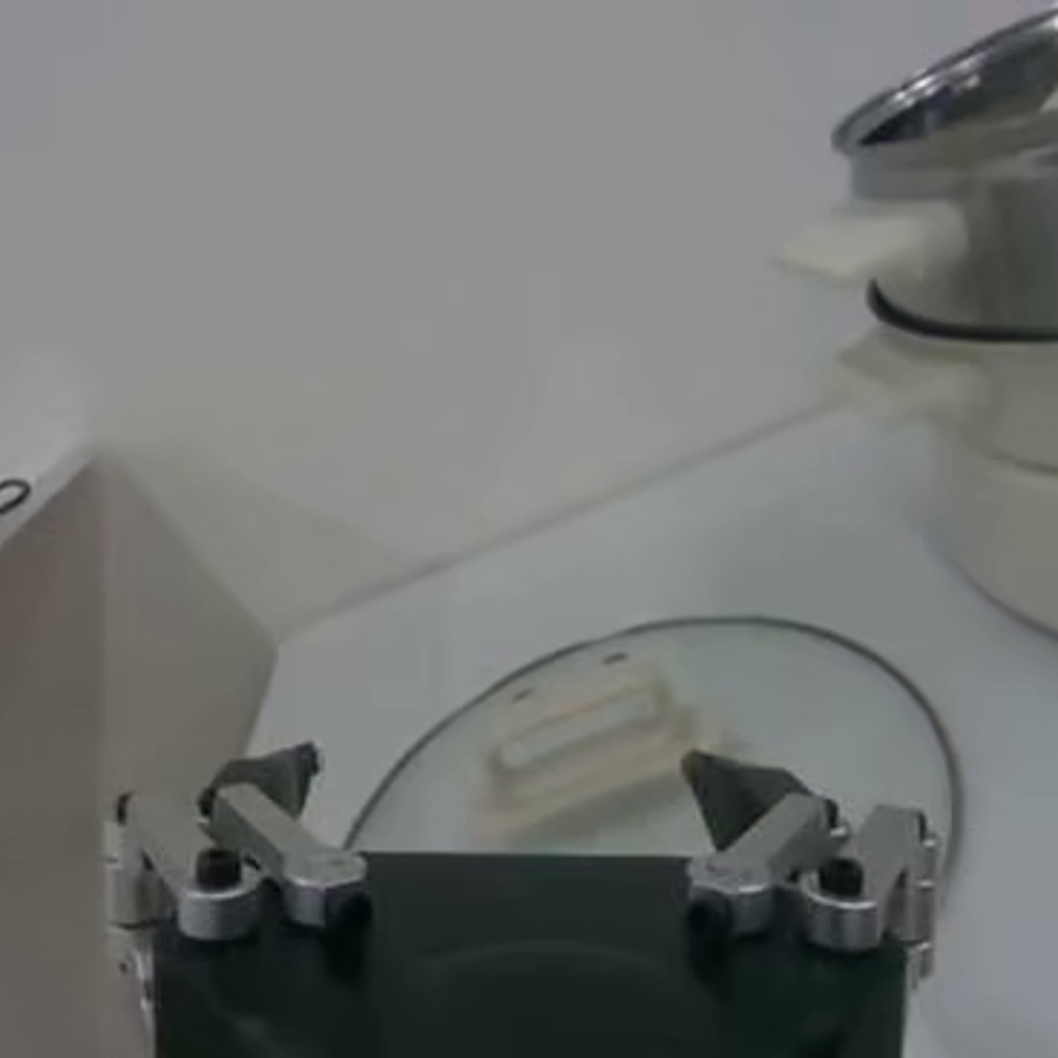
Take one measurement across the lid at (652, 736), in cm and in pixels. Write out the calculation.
Actual span ≈ 25.8 cm
Opposite edges: (430, 734), (948, 739)
Span in the image = √((948 − 430)² + (739 − 734)²) = 518 px
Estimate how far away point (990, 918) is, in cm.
31.1
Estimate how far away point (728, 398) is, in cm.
68.0
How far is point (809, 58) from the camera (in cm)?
59.5
